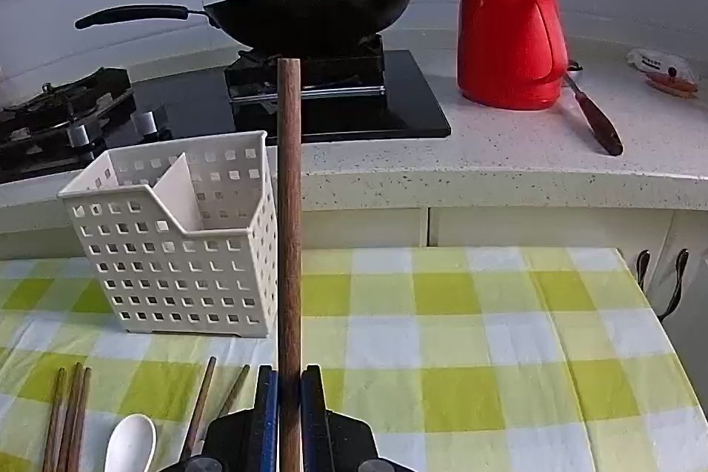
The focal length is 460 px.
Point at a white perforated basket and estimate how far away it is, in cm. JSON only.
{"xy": [174, 255], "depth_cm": 33.2}
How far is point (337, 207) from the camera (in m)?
0.41
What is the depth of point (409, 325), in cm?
36.2
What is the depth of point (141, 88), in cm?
80.9
